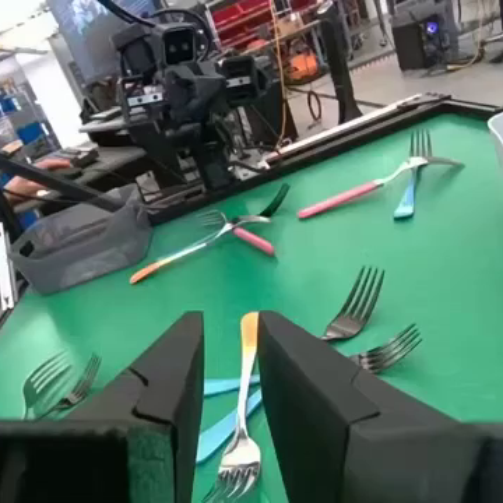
Seen from the wrist camera, if the gripper carried a box over to the fork at <356, 309>, which way would the gripper move, left or right? right
Pushing it away from the image centre, which direction does the fork at <356, 309> go: left or right? right
